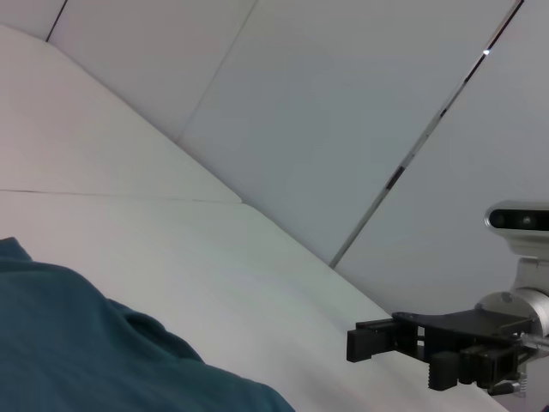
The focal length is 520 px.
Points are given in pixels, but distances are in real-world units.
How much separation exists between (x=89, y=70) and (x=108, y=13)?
0.398ft

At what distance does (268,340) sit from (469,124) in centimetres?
50.1

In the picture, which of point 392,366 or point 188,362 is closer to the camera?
point 188,362

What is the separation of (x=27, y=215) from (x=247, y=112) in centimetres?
55.1

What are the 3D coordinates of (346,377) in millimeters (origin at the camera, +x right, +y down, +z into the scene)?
(81, 175, 548)

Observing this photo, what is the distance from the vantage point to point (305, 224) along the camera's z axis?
0.92 m

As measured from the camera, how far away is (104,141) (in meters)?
0.77

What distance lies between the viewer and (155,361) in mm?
301

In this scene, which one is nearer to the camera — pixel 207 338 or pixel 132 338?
pixel 132 338

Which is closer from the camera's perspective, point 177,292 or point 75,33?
point 177,292

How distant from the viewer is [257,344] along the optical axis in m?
0.50

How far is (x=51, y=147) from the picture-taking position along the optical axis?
24.99 inches

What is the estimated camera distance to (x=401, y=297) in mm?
859

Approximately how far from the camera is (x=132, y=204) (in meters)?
0.62

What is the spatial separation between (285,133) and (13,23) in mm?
587

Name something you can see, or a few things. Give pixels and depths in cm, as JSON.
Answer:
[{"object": "shirt", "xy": [94, 352], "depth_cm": 28.6}]

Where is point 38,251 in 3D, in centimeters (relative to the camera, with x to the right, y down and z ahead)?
(-18.6, 3.3, 42.6)

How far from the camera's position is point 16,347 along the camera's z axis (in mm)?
255
